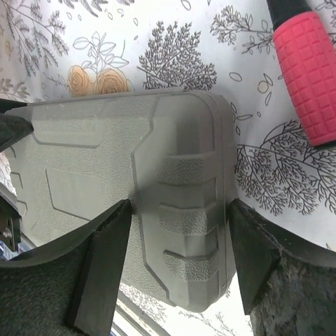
1. how far is the case @ (130,168) in front of gripper along the direction its pointing
No need to be exact.
1 cm.
2. Is my end effector aligned on the case @ (130,168) inside 5 cm?
Yep.
